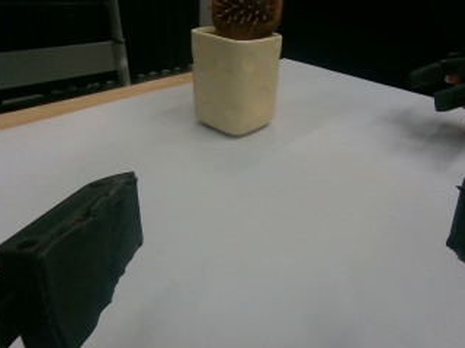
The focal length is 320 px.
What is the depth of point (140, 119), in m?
0.399
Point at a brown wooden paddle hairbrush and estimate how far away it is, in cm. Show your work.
Pixel: (246, 18)
Endpoints: (212, 20), (279, 20)
Size in pixels = 279 - 212 = 67 px
Real size ~ 7.2 cm
Distance = focal length * real size / size in pixels = 320 * 7.2 / 67 = 34.4 cm
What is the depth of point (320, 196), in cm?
29.6
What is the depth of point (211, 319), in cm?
18.4
